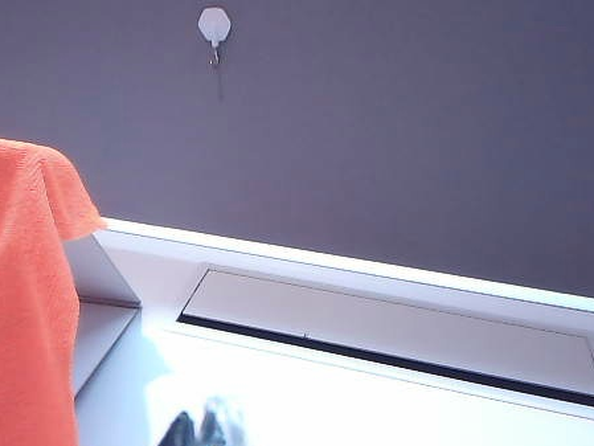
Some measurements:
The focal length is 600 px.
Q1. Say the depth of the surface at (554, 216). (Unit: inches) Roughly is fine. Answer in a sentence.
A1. As far as I can tell, the surface at (554, 216) is 23 inches from the camera.

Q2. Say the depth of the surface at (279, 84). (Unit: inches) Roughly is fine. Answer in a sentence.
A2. As far as I can tell, the surface at (279, 84) is 22 inches from the camera.

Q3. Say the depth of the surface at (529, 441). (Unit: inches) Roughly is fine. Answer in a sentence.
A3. As far as I can tell, the surface at (529, 441) is 19 inches from the camera.

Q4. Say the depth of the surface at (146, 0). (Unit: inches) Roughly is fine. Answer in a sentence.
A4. As far as I can tell, the surface at (146, 0) is 22 inches from the camera.

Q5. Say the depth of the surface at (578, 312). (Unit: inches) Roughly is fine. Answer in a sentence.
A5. As far as I can tell, the surface at (578, 312) is 25 inches from the camera.

